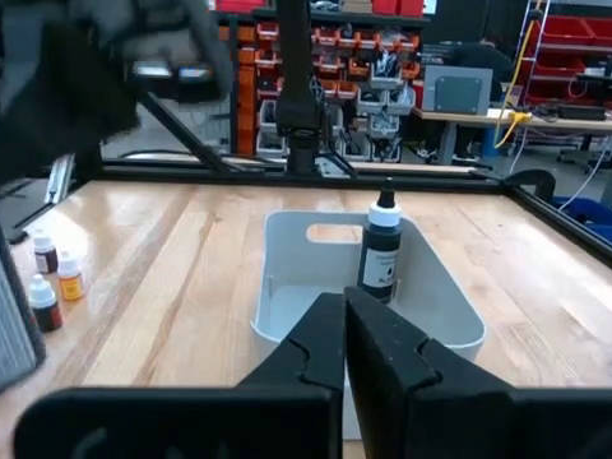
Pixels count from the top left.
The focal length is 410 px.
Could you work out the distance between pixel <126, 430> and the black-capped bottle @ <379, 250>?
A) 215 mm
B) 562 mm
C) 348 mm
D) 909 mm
C
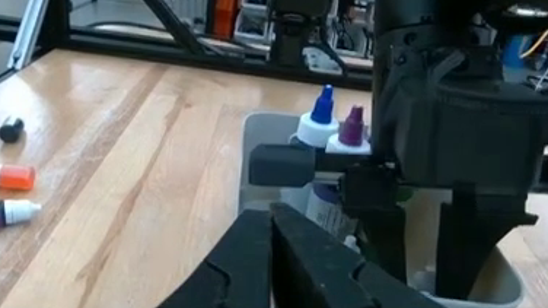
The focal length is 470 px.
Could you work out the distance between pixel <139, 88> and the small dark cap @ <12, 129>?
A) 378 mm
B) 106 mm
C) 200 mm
C
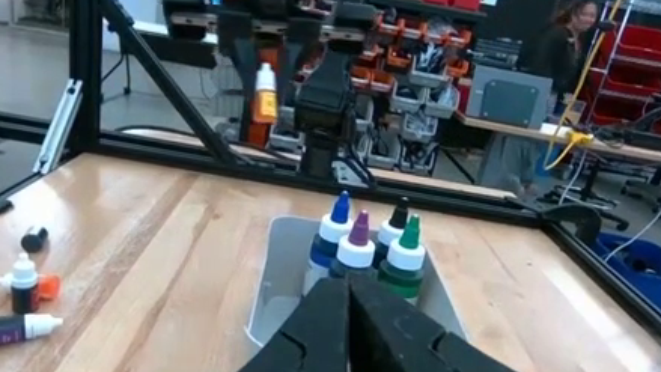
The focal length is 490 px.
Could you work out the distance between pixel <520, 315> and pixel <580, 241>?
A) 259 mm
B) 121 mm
A
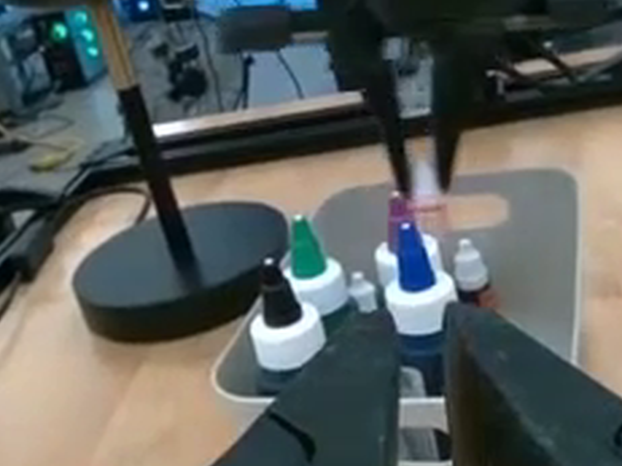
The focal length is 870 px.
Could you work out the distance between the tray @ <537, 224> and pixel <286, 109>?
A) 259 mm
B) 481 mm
B
